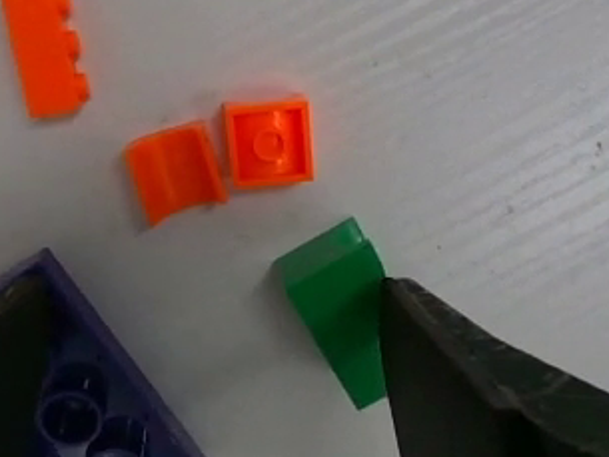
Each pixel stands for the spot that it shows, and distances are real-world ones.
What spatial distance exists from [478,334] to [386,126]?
60mm

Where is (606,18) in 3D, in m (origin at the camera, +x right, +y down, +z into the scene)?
(0.059, -0.041, 0.158)

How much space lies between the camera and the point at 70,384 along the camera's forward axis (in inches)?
5.98

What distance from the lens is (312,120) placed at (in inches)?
6.12

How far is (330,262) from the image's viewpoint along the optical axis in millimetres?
153

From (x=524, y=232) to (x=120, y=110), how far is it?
0.288 ft

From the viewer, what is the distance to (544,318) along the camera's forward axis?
0.177m

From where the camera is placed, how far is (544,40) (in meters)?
0.157

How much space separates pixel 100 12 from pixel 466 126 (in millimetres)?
75

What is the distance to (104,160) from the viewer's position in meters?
0.152

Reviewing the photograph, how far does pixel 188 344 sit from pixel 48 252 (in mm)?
35

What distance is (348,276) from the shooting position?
0.154 m

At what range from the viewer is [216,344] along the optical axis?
16.8 centimetres

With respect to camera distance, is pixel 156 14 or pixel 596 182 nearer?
pixel 156 14

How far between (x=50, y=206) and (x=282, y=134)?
0.049 metres

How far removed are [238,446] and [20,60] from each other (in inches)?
3.76

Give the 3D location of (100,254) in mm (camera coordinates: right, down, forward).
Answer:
(-42, 5, 158)

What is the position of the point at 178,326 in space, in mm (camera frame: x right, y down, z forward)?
(-27, 21, 165)

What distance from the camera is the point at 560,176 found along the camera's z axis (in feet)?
0.547

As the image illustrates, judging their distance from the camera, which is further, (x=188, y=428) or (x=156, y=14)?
(x=188, y=428)
